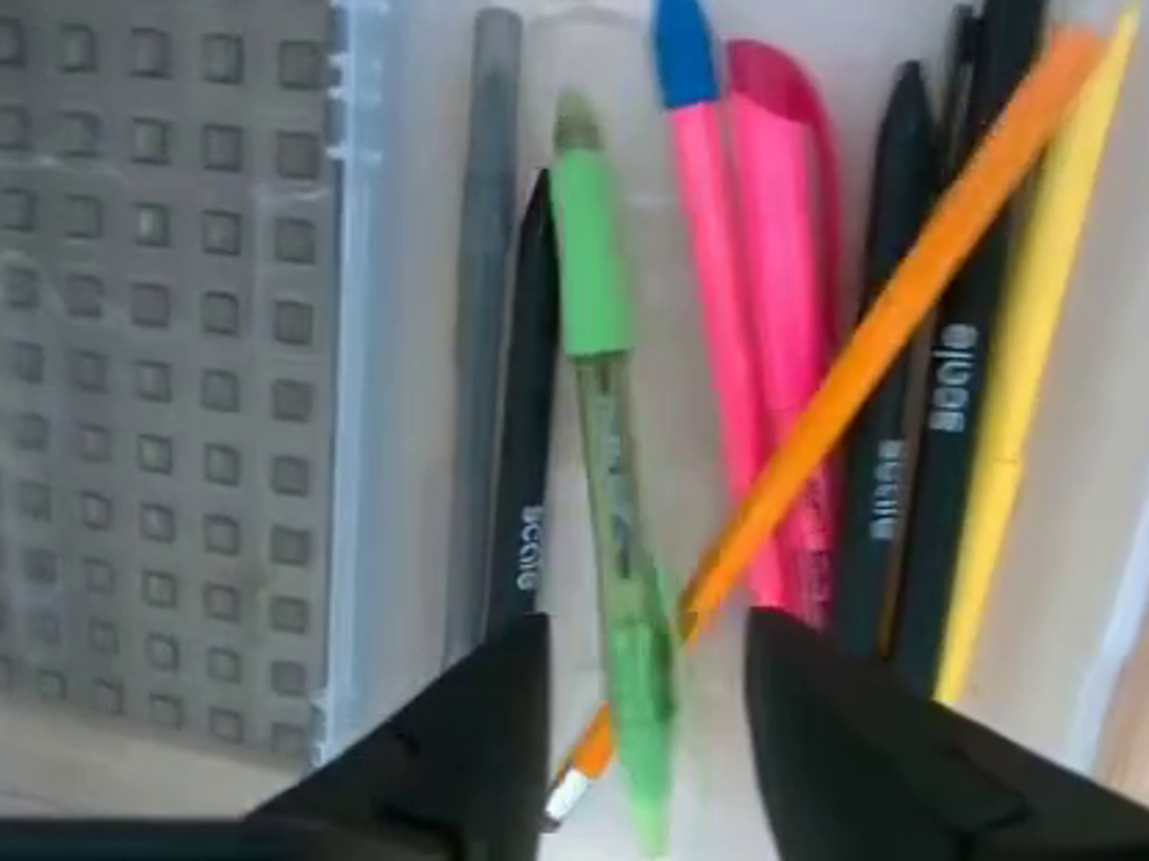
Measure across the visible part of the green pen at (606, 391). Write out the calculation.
Actual size ≈ 16.0 cm
Opposite edges: (570, 95), (662, 851)
Size in pixels = √((662 − 570)² + (851 − 95)²) = 762 px
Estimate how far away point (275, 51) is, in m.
0.174
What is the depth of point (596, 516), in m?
0.178
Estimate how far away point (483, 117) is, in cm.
16.2
